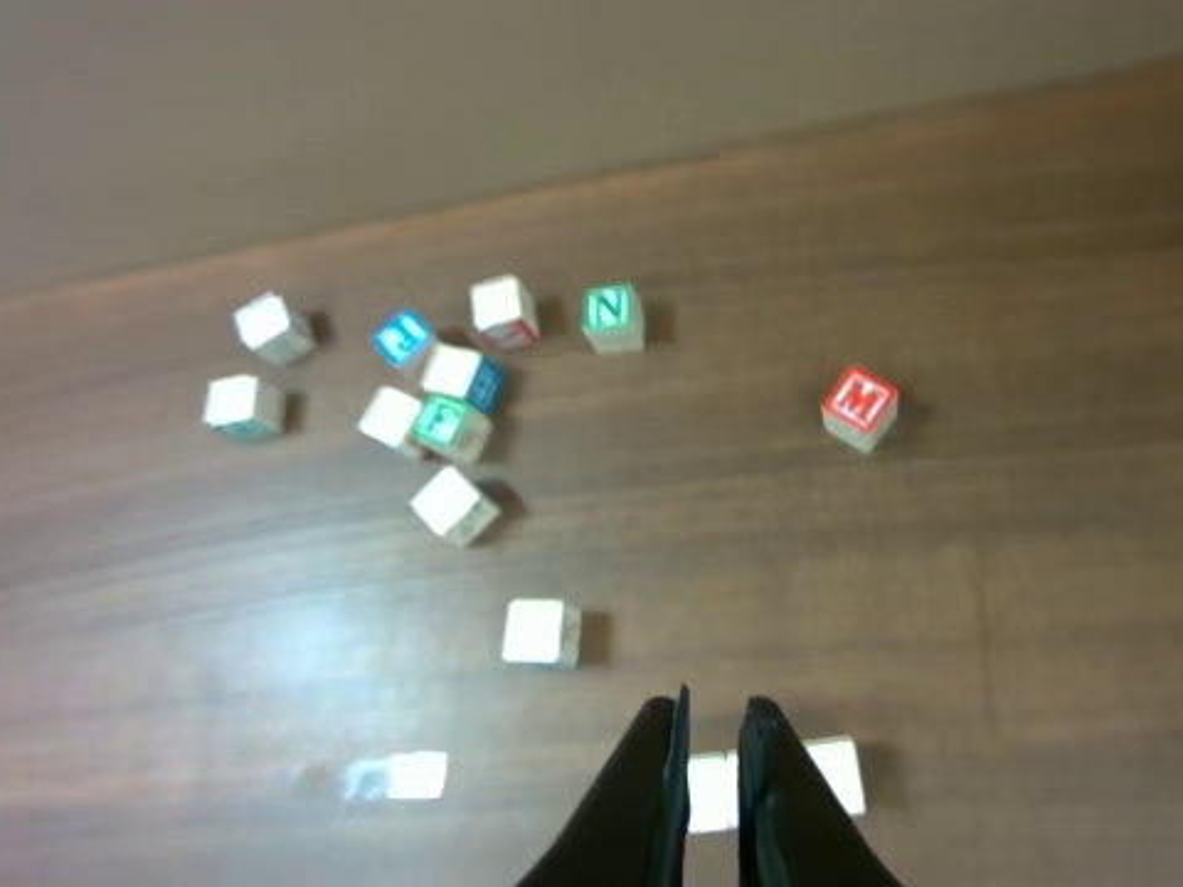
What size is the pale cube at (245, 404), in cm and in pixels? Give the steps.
Actual size ≈ 4.1 cm
Endpoints: (245, 375), (245, 439)
Size in the image = 439 − 375 = 64 px
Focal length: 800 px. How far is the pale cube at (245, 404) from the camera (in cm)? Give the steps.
Distance from the camera = focal length × actual size / size in the image = 800 × 4.1 / 64 = 51.2 cm
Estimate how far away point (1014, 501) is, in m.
0.417
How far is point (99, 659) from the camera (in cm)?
48.7
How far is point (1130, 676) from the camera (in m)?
0.377
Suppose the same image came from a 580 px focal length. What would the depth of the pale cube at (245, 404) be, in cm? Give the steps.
Distance from the camera = focal length × actual size / size in the image = 580 × 4.1 / 64 = 37.2 cm
